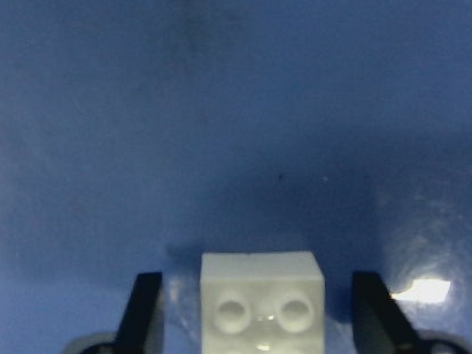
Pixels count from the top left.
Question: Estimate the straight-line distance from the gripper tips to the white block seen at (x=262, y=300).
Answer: approximately 0.7cm

